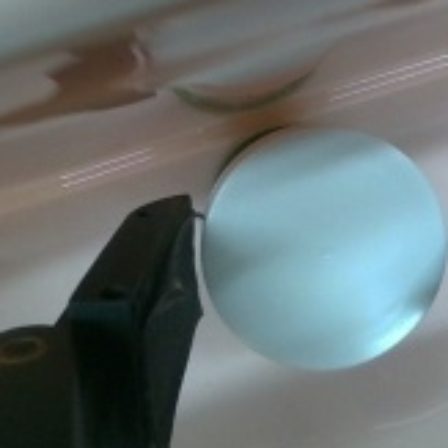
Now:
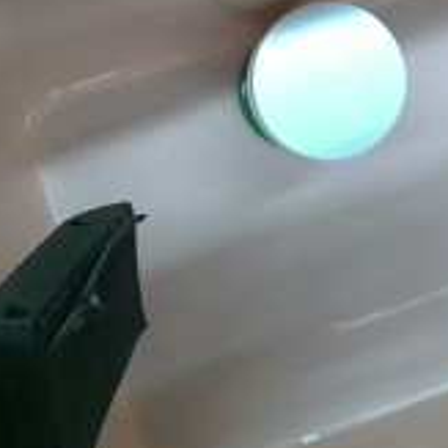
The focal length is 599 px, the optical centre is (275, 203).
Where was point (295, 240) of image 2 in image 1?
[289, 402]
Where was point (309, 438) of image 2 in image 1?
out of view
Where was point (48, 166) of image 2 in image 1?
out of view
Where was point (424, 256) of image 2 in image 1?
out of view
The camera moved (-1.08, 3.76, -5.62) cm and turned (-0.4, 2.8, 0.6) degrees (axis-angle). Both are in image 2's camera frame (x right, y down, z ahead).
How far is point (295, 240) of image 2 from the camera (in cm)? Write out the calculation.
In image 1: (289, 402)
Lens distortion: small
Without the rotation = (289, 402) rotated by (0.4, -2.8, -0.6) degrees = (262, 397)
Disparity in y = 397 - 240 = 157 px
Pixels from centre = 397 - 203 = 194 px
Depth = (focal length * move down - pixels from centre * move ahead) / disparity = (599 * 3.76 - 194 * (-5.62)) / 157 = (2252.24 - (-1090.28)) / 157 = 3342.52 / 157 = 21.3 cm
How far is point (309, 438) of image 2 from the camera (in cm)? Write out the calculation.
In image 1: out of view, so can't triangulate
Depth ~ 22.3 cm
